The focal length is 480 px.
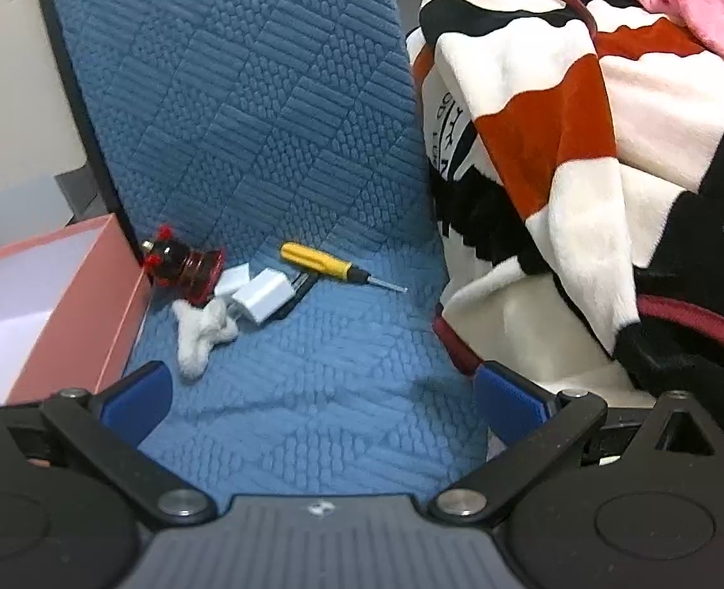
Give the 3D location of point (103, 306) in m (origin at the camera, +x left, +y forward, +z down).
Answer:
(0.279, 0.463, 0.018)

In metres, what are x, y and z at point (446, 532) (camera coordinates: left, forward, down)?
(-0.011, 0.054, 0.030)

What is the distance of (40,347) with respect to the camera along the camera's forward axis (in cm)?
33.5

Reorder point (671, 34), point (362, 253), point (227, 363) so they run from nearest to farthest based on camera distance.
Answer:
point (671, 34) → point (227, 363) → point (362, 253)

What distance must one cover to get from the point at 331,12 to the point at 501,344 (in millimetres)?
340

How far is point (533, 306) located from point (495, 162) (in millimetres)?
102

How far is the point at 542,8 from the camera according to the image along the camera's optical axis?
383 millimetres

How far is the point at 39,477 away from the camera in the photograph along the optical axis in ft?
0.176

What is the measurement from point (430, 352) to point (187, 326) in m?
0.240

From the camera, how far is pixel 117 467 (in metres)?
0.062

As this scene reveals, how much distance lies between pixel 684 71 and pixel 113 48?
0.521 meters

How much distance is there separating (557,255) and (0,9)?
63.4 cm

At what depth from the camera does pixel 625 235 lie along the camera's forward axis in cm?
19.1

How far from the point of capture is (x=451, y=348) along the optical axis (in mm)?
346

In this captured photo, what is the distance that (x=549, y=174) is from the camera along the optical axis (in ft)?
0.830

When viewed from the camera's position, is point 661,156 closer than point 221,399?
Yes

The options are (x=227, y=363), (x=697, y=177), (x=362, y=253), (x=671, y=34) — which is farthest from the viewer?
(x=362, y=253)

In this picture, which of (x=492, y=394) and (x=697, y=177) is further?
(x=697, y=177)

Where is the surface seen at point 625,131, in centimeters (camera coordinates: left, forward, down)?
(-15.1, 22.7, -8.7)

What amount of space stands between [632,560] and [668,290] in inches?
6.47

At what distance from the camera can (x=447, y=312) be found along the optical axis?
336 mm

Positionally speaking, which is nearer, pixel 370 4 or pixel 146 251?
pixel 370 4

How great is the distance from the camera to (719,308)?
0.150m
